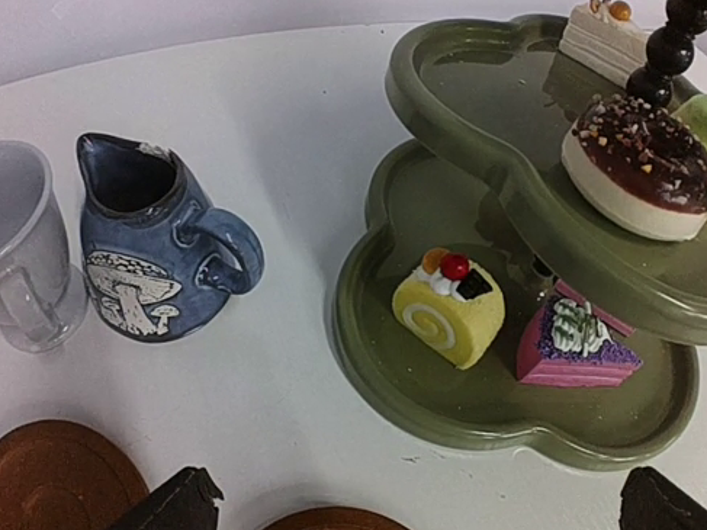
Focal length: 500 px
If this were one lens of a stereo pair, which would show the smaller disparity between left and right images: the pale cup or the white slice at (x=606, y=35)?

the white slice

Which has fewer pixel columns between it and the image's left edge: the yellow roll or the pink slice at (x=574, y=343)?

the yellow roll

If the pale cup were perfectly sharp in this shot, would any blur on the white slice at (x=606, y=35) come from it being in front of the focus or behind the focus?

behind the focus

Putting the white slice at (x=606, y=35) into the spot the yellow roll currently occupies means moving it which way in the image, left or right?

left

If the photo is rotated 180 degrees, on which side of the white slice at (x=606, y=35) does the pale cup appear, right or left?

right

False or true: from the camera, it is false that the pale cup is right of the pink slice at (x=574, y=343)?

true

